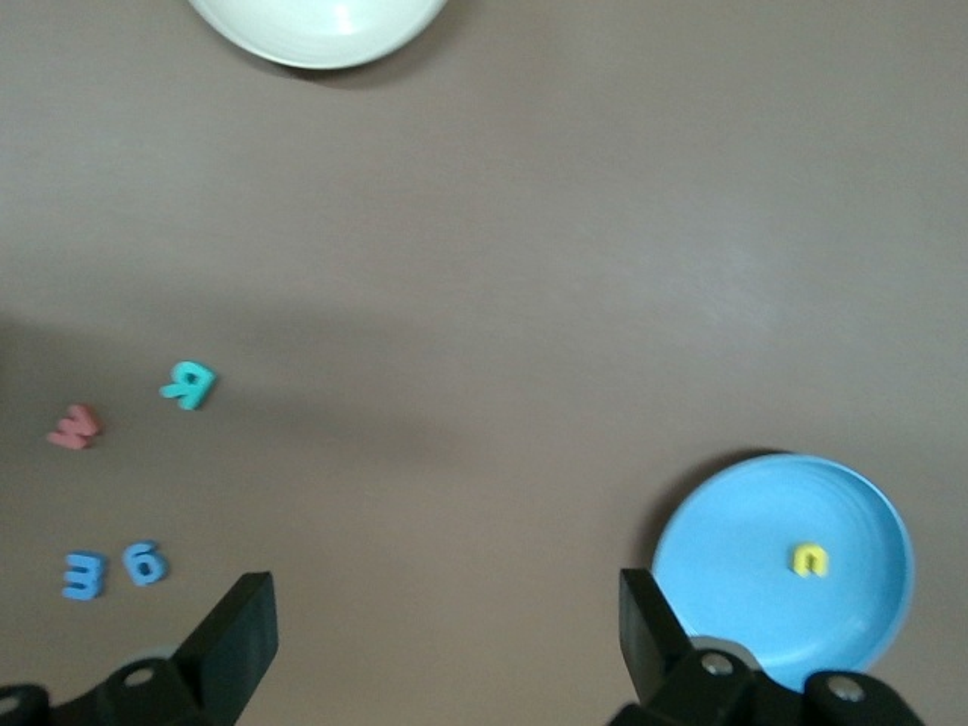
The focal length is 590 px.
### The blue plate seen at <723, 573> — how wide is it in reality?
19.6 centimeters

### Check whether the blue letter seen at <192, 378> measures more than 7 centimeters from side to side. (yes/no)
no

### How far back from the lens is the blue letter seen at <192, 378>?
43.9 centimeters

